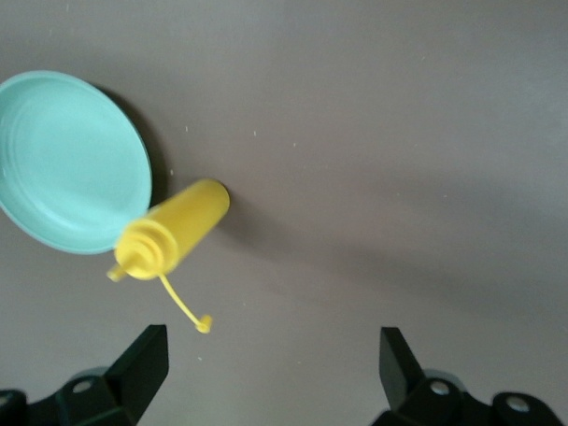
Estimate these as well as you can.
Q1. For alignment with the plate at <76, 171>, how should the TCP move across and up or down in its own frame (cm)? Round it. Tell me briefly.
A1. Move the gripper 24 cm left and 7 cm up.

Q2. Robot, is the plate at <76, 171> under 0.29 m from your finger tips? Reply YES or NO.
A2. NO

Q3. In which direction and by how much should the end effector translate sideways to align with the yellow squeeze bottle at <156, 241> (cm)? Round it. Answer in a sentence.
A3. Centering the tool tip on the yellow squeeze bottle at <156, 241> calls for a sideways translation of 9 cm left.

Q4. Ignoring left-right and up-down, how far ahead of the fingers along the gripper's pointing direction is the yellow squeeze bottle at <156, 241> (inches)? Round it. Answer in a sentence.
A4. The yellow squeeze bottle at <156, 241> lies ahead of the gripper tips, along the gripper axis, by 4 in.

